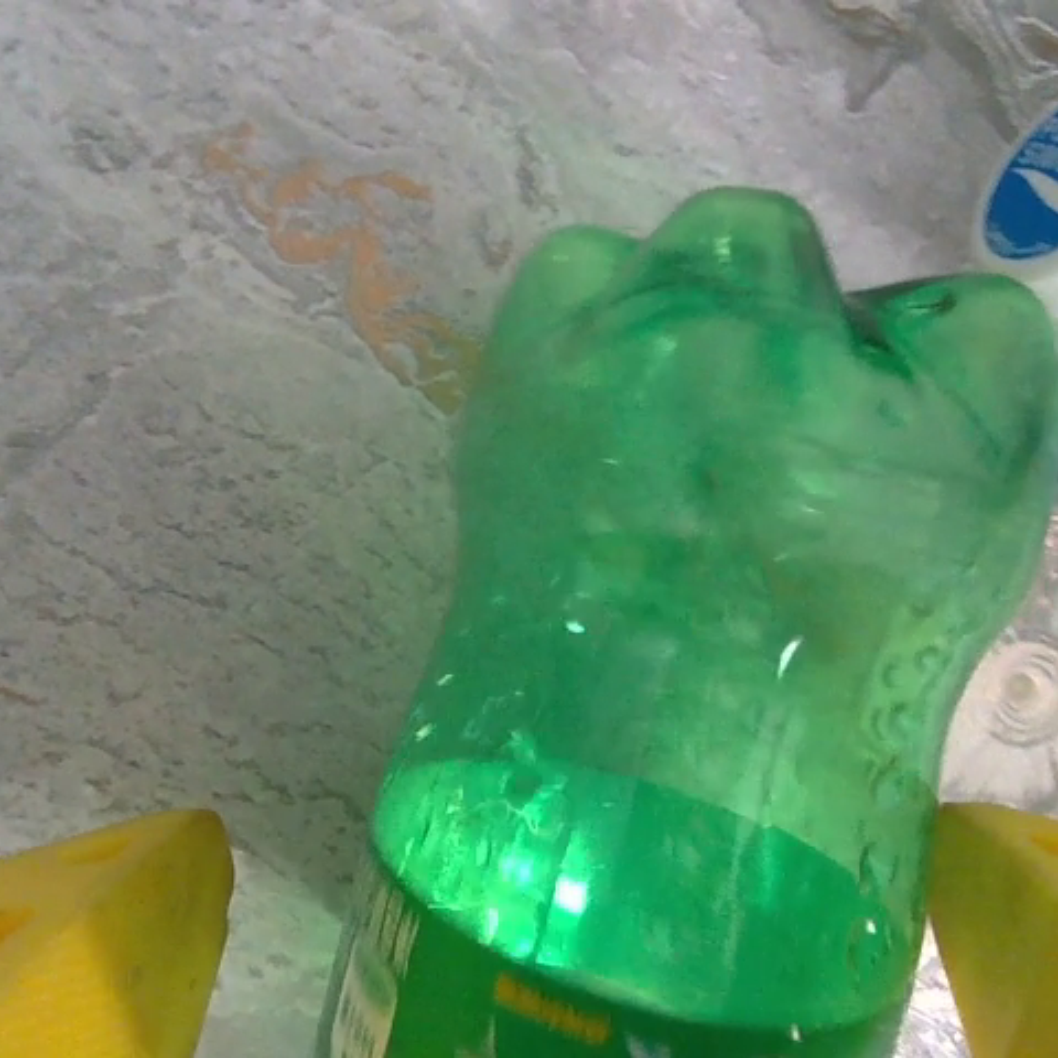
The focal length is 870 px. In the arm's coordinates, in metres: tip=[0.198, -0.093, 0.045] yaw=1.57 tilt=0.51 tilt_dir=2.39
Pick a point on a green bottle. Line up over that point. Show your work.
Green bottle: pixel (728, 552)
Where the gripper would land: (574, 855)
Gap right in the picture ~ 0.008 m
Gap up in the picture ~ 0.035 m
Picture right, in the arm's axes = (cos(yaw), sin(yaw)) = (cos(1.57), sin(1.57)) = (0.001, 1.000)
Picture up, in the arm's axes = (-sin(yaw), cos(yaw)) = (-1.000, 0.001)
Move = gap right * picture right + gap up * picture up = 0.008 * (0.001, 1.000) + 0.035 * (-1.000, 0.001) = (-0.035, 0.008) m
Goal = tip + move = (0.198, -0.093) + (-0.035, 0.008) = (0.163, -0.085) m
Distance to move = sqrt((-0.035)**2 + 0.008**2) = 0.036 m
Already lined up (within 0.02 m)? 0.036 >= 0.02, so no
